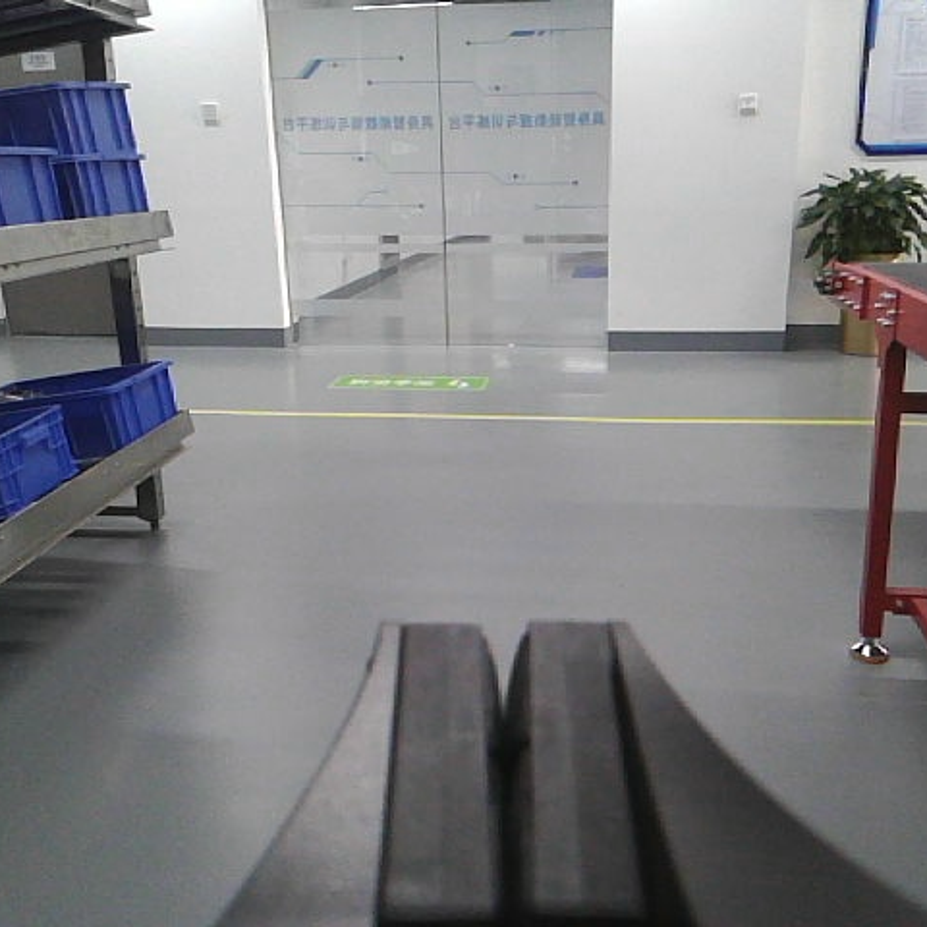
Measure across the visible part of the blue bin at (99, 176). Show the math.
Physical span ≈ 13.4 cm
Edge pixels: (97, 155), (103, 215)
Apparent span = √((103 − 97)² + (215 − 155)²) = 60 px
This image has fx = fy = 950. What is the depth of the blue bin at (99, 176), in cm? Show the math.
Depth = focal length × physical span / apparent span = 950 × 13.4 / 60 = 212.2 cm
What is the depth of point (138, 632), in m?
2.15
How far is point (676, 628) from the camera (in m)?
2.13
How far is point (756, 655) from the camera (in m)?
2.01
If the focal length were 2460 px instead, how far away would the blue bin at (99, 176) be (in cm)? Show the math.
Depth = focal length × physical span / apparent span = 2460 × 13.4 / 60 = 549.4 cm
